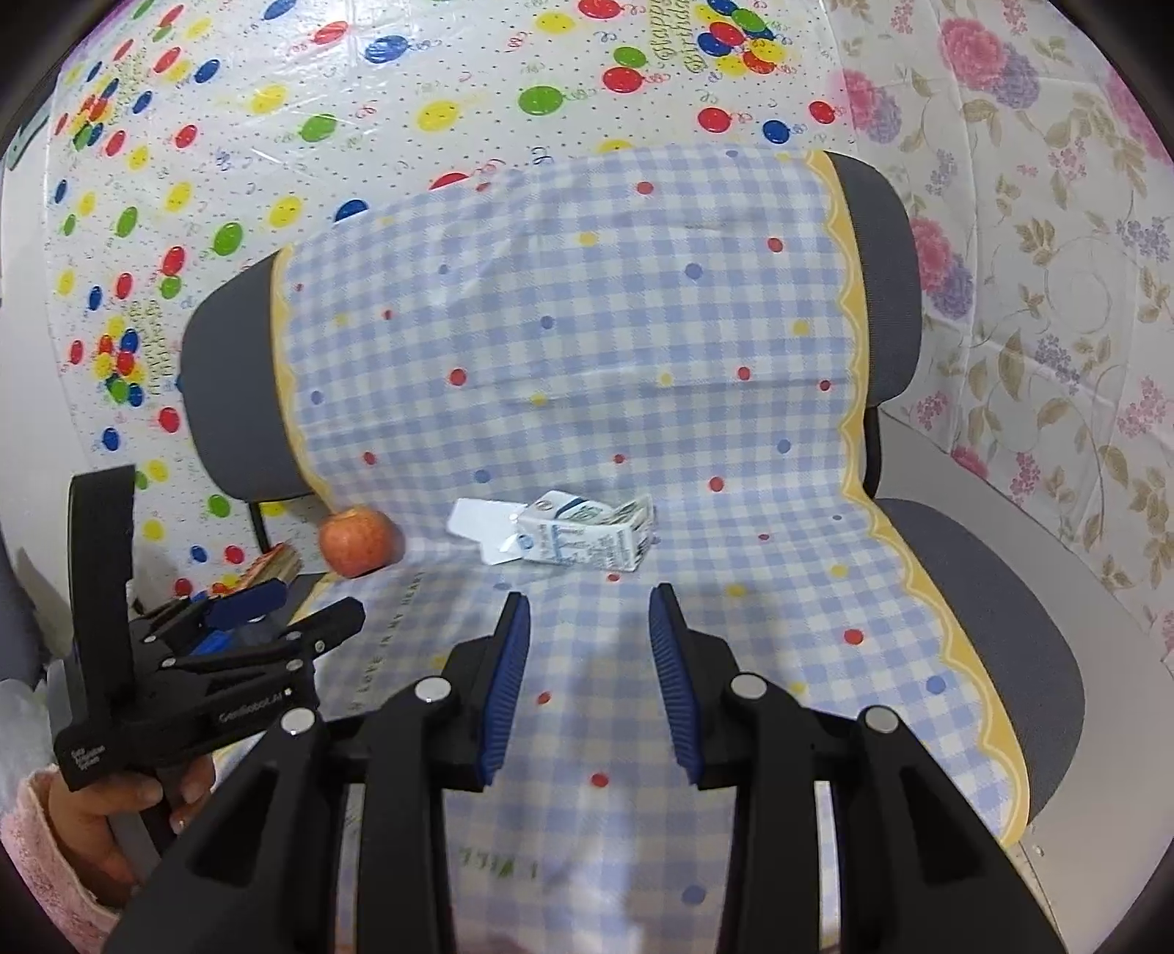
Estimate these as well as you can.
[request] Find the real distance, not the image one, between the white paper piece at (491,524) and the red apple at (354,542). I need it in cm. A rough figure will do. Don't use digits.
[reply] Fourteen centimetres
